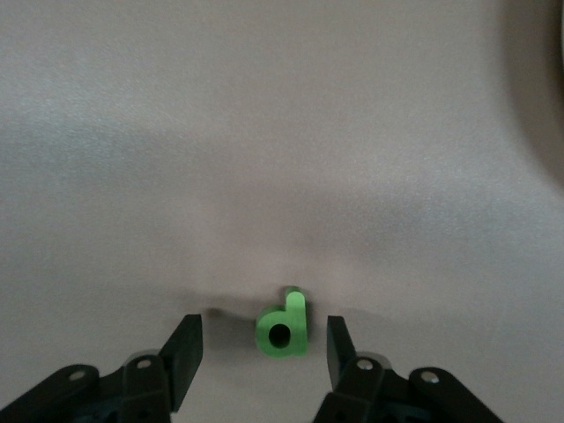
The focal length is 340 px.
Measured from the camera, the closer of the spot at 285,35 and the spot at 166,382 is the spot at 166,382.
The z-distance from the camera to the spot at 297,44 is 14.6 centimetres.
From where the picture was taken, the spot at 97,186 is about 14.9 centimetres away.
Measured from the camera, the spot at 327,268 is 15.9 centimetres away.
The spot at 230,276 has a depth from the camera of 15.7 centimetres.
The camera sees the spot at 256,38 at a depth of 14.4 centimetres.
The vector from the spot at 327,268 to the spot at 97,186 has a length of 10.9 centimetres.
